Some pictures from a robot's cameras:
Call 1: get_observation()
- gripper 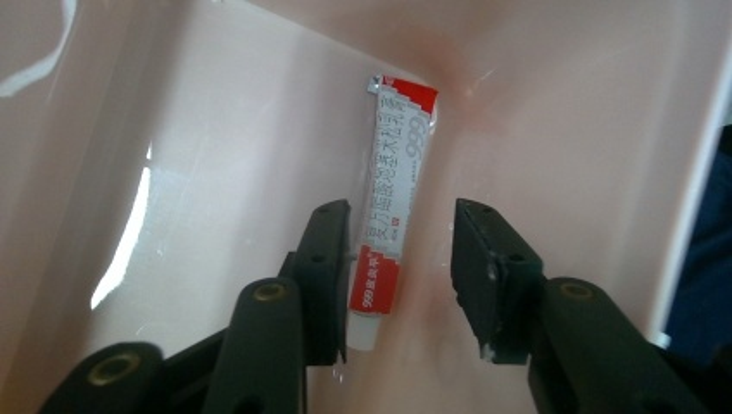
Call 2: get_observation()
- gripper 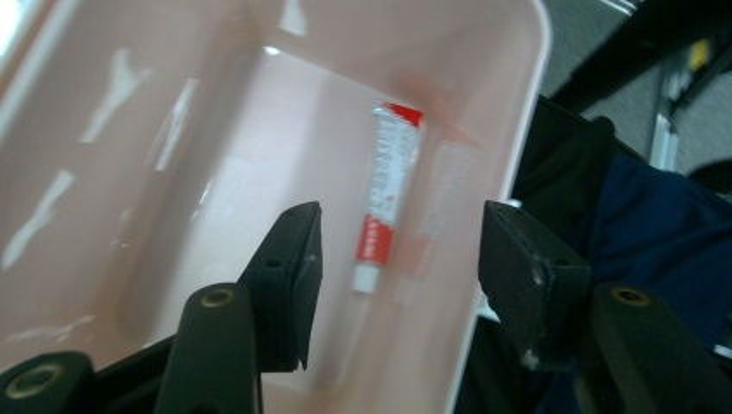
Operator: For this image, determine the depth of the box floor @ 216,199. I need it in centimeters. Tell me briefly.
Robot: Estimated at 23.2 cm.
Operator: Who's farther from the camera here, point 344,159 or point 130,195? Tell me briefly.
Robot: It's point 344,159.
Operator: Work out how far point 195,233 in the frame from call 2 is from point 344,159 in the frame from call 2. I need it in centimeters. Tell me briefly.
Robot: Close to 10.5 cm.
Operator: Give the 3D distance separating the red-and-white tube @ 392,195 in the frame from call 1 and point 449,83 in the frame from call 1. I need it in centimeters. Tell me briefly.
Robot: The distance is about 6.1 cm.
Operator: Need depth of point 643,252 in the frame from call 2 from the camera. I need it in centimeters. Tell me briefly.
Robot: It's about 32.1 cm away.
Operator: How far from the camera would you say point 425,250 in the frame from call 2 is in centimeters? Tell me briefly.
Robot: 20.2 cm from the camera.
